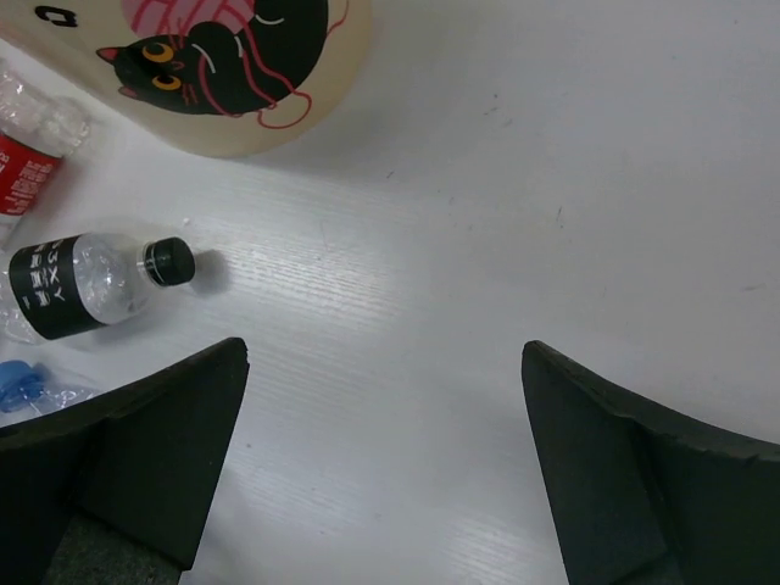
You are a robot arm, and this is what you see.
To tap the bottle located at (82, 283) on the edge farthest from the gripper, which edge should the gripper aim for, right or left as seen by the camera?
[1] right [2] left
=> [2] left
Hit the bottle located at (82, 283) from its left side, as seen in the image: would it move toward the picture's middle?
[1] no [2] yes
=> [2] yes
